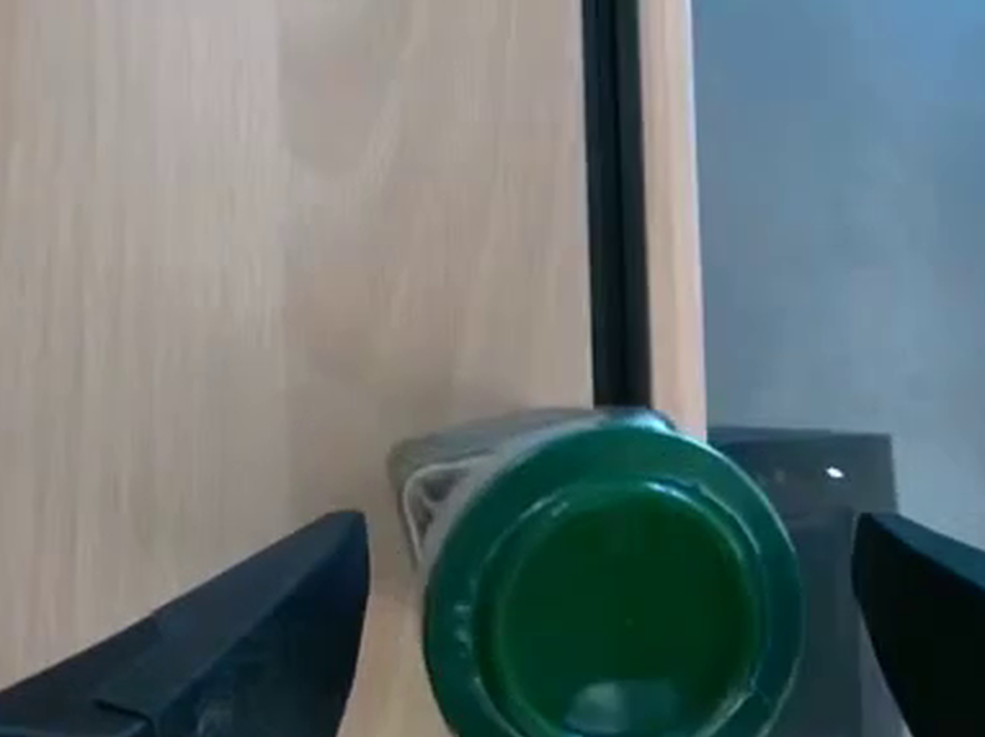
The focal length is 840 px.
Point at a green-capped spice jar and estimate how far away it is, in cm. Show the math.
Position in the image: (604, 552)
Opposite edges: (424, 642), (797, 575)
Size in the image = √((797 - 424)² + (642 - 575)²) = 379 px
Physical size ≈ 4.4 cm
Distance from the camera = focal length × physical size / size in the image = 840 × 4.4 / 379 = 9.8 cm
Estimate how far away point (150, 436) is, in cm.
18.1
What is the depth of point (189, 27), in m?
0.184
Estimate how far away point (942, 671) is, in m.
0.086
